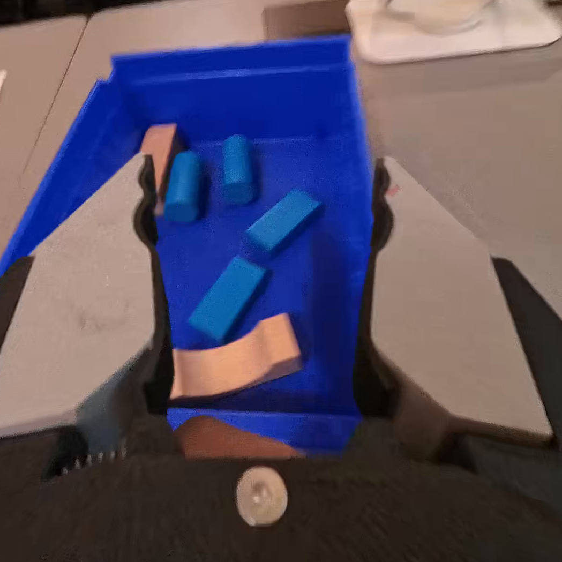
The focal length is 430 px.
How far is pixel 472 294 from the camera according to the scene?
0.279 feet

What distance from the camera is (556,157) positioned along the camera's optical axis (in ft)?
1.221

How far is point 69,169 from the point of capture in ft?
0.963

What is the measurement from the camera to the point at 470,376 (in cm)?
7.2

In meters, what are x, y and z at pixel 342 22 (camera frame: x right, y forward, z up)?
(0.080, 0.517, 0.346)

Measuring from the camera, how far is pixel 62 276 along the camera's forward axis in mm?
85

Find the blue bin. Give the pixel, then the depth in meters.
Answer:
(230, 65), 0.351 meters

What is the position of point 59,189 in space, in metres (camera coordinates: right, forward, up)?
(-0.154, 0.286, 0.066)

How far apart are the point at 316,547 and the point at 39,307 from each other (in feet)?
0.194

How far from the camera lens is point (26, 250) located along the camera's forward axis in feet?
0.853

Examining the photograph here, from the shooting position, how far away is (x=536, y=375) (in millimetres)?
73

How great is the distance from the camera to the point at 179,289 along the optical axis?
1.124ft

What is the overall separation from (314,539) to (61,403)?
39mm

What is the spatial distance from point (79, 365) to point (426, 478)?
0.052 metres
